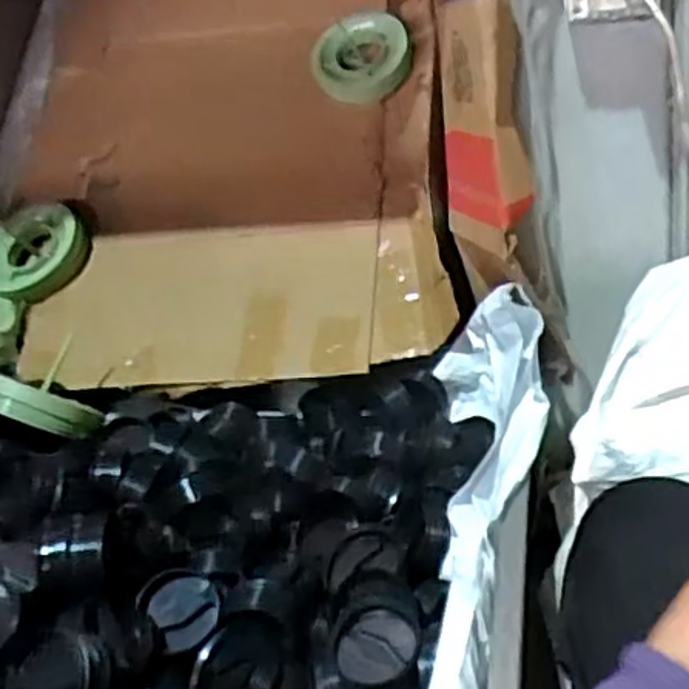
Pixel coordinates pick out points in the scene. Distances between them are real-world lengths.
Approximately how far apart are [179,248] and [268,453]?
11.49 inches

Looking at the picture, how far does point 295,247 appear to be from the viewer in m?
1.020

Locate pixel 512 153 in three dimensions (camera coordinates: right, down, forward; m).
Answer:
(0.154, -0.176, 0.783)

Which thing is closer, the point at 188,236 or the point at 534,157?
the point at 534,157

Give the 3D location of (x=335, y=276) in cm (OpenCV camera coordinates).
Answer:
(-0.9, -7.7, 99.1)

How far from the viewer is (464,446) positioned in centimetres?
88.9

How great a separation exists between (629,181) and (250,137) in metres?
0.478

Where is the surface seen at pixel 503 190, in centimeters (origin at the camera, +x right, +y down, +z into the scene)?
(14.7, -14.3, 79.2)

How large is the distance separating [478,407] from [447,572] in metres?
0.257

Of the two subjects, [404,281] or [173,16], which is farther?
[173,16]

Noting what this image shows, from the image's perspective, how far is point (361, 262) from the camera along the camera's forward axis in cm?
99.0

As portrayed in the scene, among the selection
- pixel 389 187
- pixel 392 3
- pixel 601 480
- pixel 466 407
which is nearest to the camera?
pixel 601 480

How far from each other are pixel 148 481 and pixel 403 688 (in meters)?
0.356

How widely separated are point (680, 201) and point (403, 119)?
1.344 feet

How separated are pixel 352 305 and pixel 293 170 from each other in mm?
267

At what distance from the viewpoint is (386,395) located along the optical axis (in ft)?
3.148

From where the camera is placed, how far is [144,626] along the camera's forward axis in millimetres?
710

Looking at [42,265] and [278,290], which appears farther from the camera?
[42,265]

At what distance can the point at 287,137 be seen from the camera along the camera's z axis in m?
1.102

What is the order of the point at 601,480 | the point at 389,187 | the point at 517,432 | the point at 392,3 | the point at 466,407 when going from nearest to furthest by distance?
1. the point at 601,480
2. the point at 517,432
3. the point at 466,407
4. the point at 389,187
5. the point at 392,3

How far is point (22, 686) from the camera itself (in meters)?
0.631

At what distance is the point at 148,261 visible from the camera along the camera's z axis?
1056 mm

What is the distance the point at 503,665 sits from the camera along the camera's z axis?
61.1 centimetres
